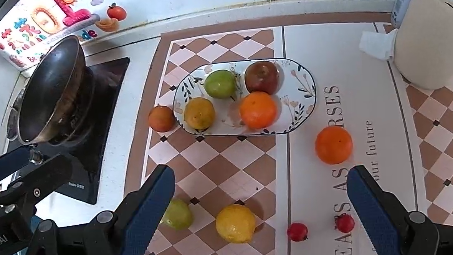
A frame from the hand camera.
Checking the green fruit near <179, 213> against the dull orange near <161, 118>, the farther from the camera turns out to be the dull orange.
The width of the bright orange near <333, 144> is 6 cm.
Relative to the camera, the cream utensil holder near <438, 42> sits at a depth of 31 cm.
